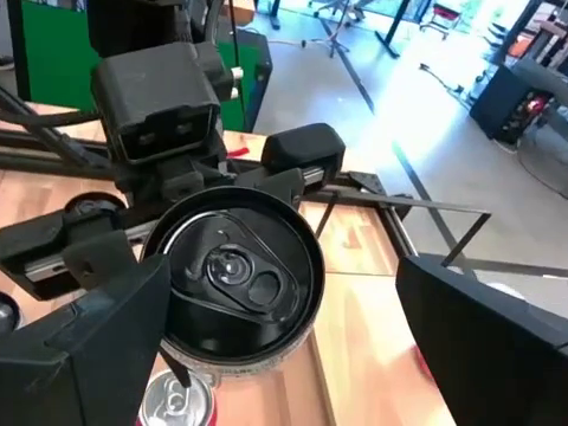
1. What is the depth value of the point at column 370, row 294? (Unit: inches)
20.0 inches
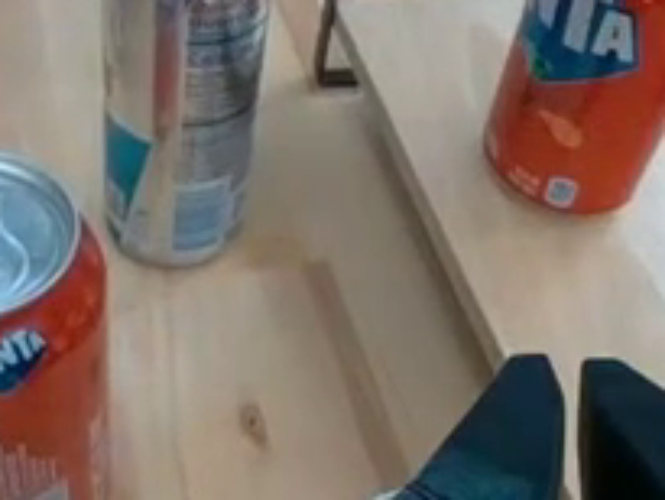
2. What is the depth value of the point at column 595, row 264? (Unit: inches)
15.2 inches
